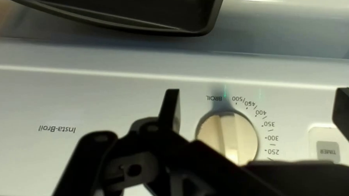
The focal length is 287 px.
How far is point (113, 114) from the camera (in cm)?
24.3
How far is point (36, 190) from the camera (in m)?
0.221
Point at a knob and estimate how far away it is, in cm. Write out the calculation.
Position in the image: (228, 137)
Endpoints: (203, 116), (257, 150)
Span in the image = sqrt((257 - 203)**2 + (150 - 116)**2) = 64 px
Physical span ~ 5.2 cm
Distance = focal length * physical span / span in the image = 287 * 5.2 / 64 = 23.3 cm
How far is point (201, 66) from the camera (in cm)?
26.2
